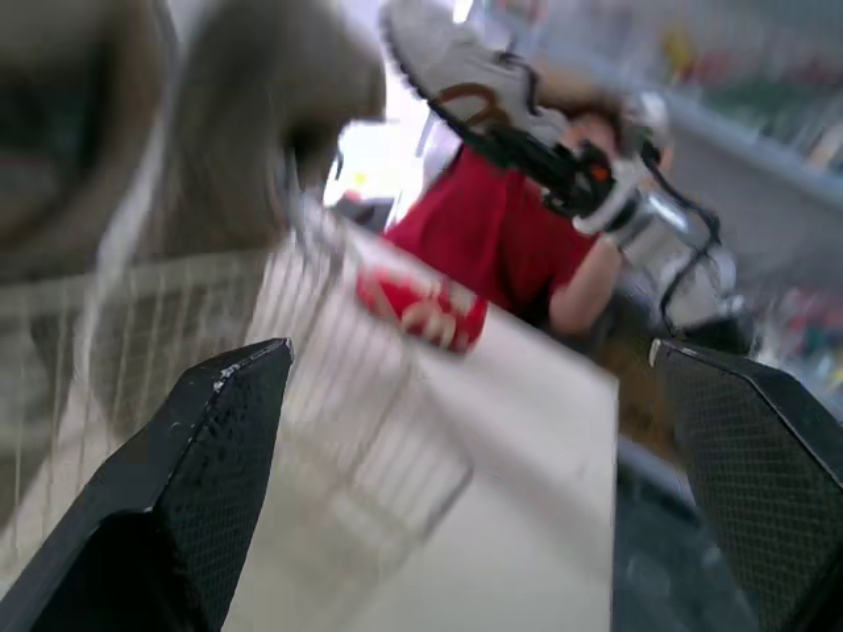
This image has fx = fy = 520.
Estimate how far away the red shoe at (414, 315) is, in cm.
60.5
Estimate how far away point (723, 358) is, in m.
0.084
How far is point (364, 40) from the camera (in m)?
0.206
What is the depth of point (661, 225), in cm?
41.7
